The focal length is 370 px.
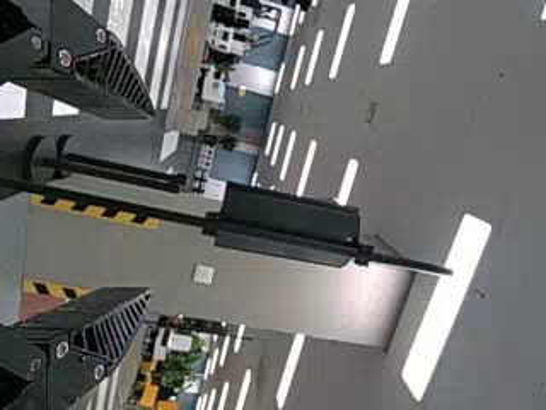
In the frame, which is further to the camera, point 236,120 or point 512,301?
point 236,120

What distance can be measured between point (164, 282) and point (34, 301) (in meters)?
0.971

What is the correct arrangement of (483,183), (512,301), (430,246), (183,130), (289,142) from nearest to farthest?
(512,301), (483,183), (430,246), (183,130), (289,142)

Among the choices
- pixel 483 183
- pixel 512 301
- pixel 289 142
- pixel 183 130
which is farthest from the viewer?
pixel 289 142

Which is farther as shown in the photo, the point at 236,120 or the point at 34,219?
the point at 236,120

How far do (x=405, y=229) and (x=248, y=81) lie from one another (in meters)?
6.699

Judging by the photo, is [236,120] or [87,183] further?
[236,120]

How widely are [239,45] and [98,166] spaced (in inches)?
245.90

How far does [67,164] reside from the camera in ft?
7.646

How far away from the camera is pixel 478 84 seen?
238.7 cm

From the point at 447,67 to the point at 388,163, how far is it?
38.21 inches

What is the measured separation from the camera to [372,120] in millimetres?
4010

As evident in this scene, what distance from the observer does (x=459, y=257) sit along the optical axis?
2.203 metres

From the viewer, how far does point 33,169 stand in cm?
215.4

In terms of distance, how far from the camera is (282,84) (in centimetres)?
867.1

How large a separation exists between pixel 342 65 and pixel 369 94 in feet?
5.124

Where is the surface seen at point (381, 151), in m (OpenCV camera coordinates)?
(1.074, -0.534, 3.629)

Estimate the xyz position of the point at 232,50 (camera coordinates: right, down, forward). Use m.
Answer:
(-0.847, -3.299, 7.849)

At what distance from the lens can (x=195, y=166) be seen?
8.723 metres

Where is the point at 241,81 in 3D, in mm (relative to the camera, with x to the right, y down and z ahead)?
(-727, -2887, 8588)

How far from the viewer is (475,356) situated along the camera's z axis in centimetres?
194.4

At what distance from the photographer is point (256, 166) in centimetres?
904.3

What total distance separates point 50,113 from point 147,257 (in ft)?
3.483
